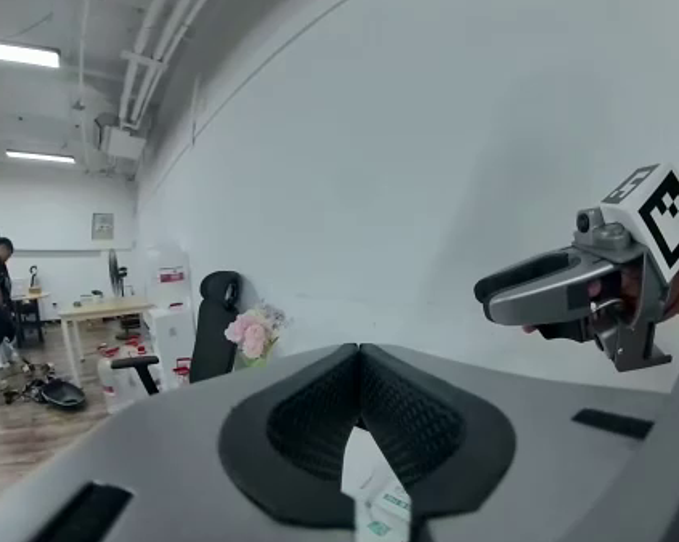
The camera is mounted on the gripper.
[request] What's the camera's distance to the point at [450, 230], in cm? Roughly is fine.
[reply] Around 50 cm
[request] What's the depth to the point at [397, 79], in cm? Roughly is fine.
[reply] Around 52 cm
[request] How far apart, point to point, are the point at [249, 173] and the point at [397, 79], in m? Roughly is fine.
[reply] Around 0.79 m
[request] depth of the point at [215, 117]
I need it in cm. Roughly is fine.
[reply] Around 132 cm
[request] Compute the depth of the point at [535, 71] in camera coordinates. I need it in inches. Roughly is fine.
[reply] Around 12 in
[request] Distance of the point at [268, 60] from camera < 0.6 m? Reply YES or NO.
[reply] NO
